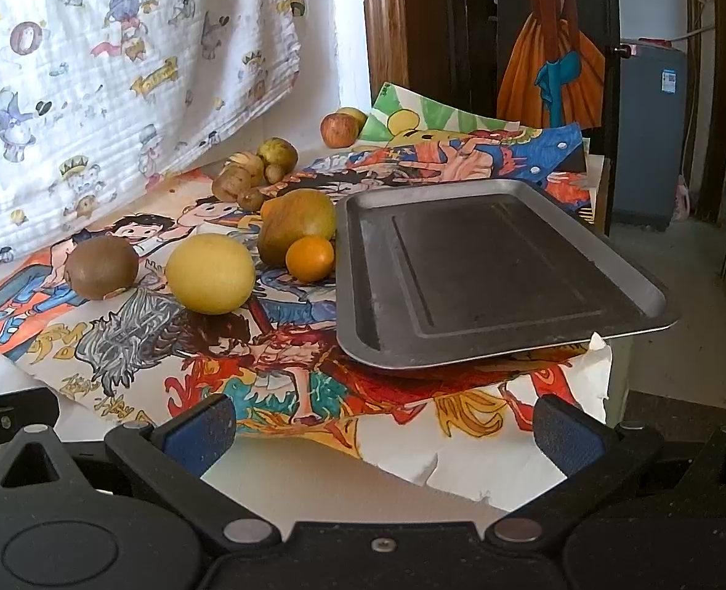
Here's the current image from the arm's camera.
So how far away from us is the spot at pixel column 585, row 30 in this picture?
1.098 metres
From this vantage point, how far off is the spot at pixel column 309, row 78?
0.733 metres
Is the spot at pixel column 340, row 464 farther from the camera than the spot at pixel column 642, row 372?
no
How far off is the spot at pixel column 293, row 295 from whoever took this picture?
0.317 metres
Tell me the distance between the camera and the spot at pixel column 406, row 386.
0.216 metres
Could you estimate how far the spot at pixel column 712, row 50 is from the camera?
1.569 metres
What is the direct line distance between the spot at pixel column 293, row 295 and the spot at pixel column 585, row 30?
1.321 metres
